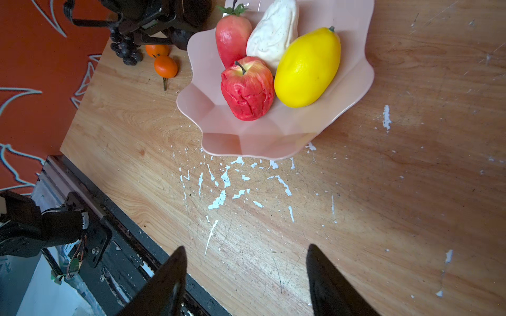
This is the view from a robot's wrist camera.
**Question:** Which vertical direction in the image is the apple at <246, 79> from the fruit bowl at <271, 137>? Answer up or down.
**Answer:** Up

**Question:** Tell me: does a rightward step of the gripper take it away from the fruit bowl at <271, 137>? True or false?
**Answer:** False

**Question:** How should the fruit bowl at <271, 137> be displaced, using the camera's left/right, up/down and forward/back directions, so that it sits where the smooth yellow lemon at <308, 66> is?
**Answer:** Right: 31 mm; up: 64 mm; back: 52 mm

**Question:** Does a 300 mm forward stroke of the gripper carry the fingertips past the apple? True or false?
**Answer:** True

